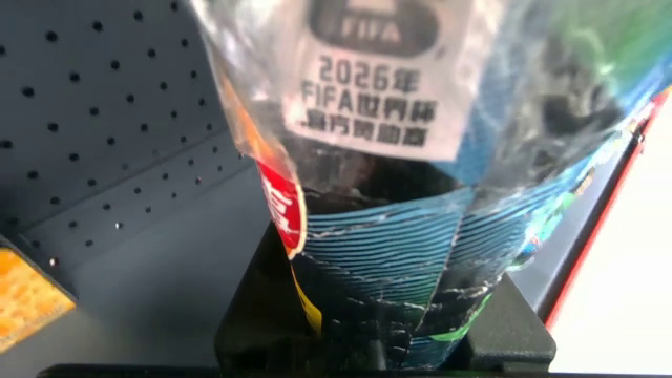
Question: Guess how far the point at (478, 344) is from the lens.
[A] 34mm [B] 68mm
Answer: [B]

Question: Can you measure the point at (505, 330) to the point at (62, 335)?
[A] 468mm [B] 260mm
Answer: [B]

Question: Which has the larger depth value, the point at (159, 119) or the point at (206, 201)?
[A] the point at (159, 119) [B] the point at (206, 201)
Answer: [B]

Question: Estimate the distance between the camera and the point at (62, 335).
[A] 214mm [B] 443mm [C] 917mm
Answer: [A]

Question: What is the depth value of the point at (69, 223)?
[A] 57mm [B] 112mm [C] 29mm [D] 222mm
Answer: [D]

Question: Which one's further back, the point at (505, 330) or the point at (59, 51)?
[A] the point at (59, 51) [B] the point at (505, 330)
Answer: [A]

